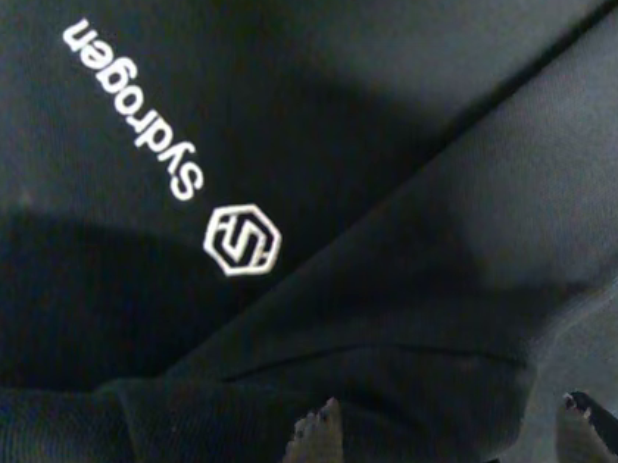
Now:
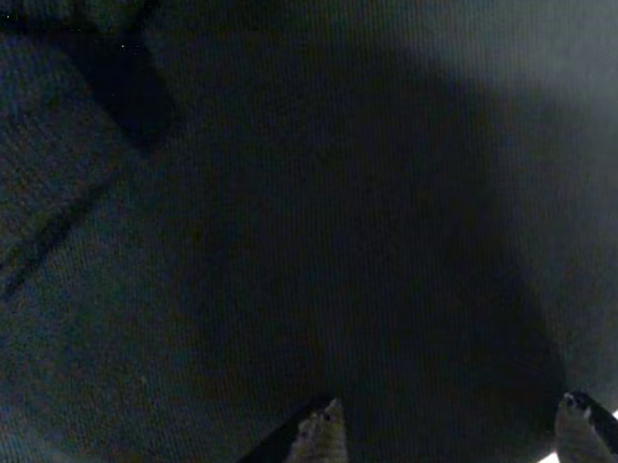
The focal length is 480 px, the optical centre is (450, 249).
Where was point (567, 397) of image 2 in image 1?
on the gripper
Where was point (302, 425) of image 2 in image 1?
on the gripper
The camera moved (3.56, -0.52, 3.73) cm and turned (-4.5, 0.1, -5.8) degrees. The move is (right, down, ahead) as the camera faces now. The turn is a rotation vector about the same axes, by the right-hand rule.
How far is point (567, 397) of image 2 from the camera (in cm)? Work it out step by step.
In image 1: it moves with the camera, so can't triangulate
Estimated depth: about 9.0 cm
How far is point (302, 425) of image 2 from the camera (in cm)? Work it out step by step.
In image 1: it moves with the camera, so can't triangulate
Estimated depth: about 7.7 cm
